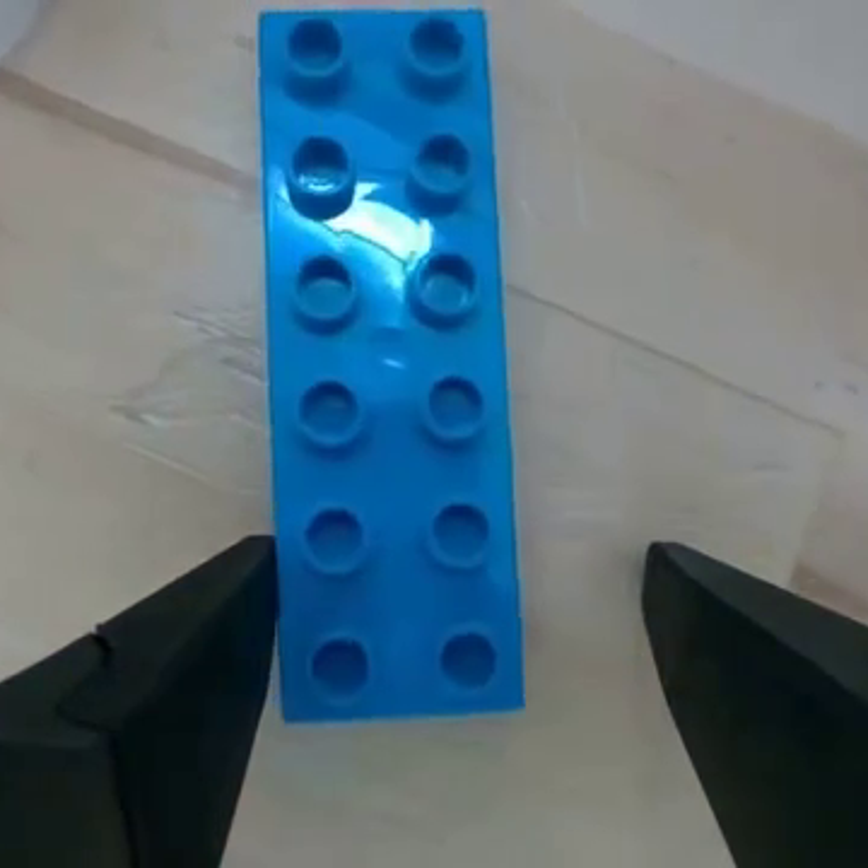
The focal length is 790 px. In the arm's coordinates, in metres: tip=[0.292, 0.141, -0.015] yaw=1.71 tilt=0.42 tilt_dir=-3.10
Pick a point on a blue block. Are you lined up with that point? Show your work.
Blue block: pixel (386, 384)
Where the gripper would land: (466, 572)
Gap right in the image: about -0.012 m
Gap up in the image: about 0.024 m
Image right, in the arm's axes = (cos(yaw), sin(yaw)) = (cos(1.71), sin(1.71)) = (-0.139, 0.990)
Image up, in the arm's axes = (-sin(yaw), cos(yaw)) = (-0.990, -0.139)
Move = gap right * image right + gap up * image up = -0.012 * (-0.139, 0.990) + 0.024 * (-0.990, -0.139) = (-0.022, -0.015) m
New position = tip + move = (0.292, 0.141) + (-0.022, -0.015) = (0.270, 0.126) m
Distance to move = sqrt((-0.022)^2 + (-0.015)^2) = 0.027 m
Lined up (within 0.02 m)? 0.027 >= 0.02, so no
